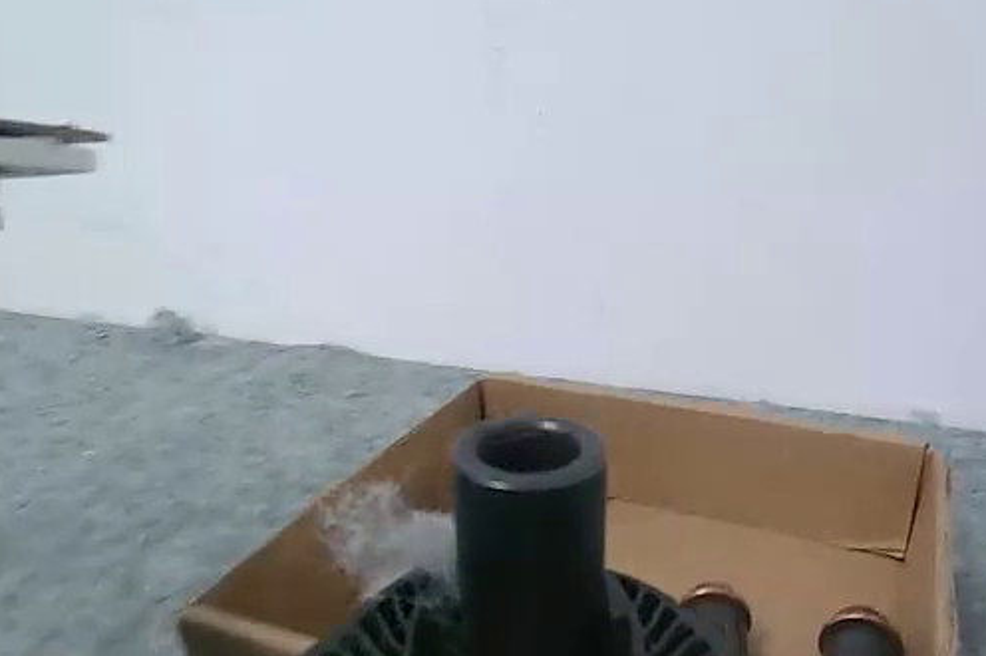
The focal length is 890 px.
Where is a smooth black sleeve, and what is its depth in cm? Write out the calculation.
Position in the image: (525, 531)
Opposite edges: (458, 570), (604, 568)
Size in the image = sqrt((604 - 458)^2 + (570 - 568)^2) = 146 px
True size ≈ 1.8 cm
Distance = focal length * true size / size in the image = 890 * 1.8 / 146 = 11.0 cm
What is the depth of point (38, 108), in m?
0.487
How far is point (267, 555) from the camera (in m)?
0.226
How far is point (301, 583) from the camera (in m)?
0.239
